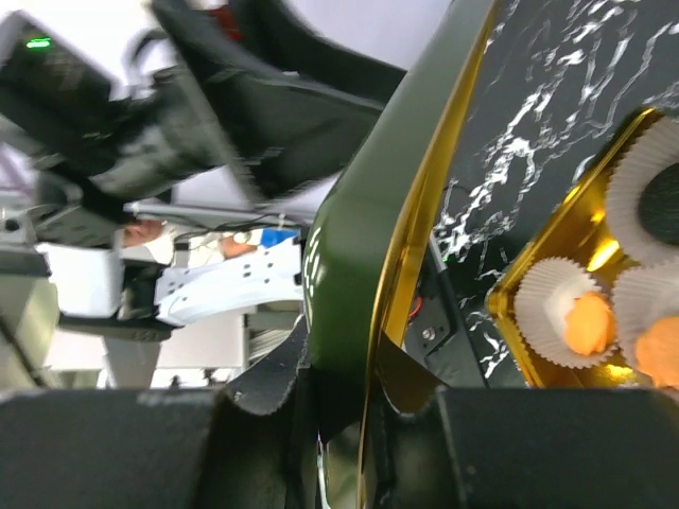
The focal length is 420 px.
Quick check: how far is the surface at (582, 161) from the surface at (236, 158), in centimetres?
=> roughly 25.6 cm
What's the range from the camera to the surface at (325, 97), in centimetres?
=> roughly 18.3 cm
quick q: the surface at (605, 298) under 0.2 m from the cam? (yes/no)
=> no
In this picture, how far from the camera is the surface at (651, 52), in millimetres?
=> roughly 263 mm
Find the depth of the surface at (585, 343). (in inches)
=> roughly 10.5 in
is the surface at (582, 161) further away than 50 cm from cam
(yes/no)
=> no
